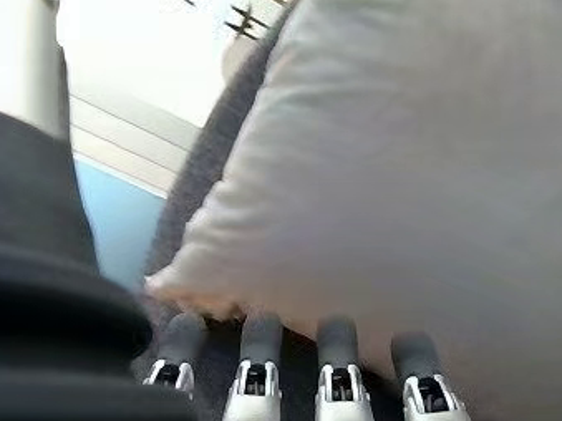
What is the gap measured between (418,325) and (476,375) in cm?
5.7

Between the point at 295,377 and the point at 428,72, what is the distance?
282mm

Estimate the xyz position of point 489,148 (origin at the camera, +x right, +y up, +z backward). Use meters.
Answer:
(0.159, 0.047, -0.399)

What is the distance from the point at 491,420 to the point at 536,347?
70mm

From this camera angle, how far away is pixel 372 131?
41.0 centimetres

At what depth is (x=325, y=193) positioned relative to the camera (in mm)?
415

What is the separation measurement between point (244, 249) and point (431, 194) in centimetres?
15.8

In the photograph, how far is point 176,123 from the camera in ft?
5.460

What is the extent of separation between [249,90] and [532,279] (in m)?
0.378

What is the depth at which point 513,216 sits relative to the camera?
1.288 ft

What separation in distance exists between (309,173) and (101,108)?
1.358m

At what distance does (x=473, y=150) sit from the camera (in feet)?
1.314

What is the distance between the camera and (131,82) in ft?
5.379

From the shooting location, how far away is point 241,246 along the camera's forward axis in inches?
17.00

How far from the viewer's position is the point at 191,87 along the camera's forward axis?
66.33 inches

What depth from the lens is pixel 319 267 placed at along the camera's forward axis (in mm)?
414

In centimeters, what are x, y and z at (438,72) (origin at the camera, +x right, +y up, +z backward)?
(12.2, 10.7, -40.7)

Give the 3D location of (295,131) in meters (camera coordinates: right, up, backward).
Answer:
(0.011, 0.064, -0.423)
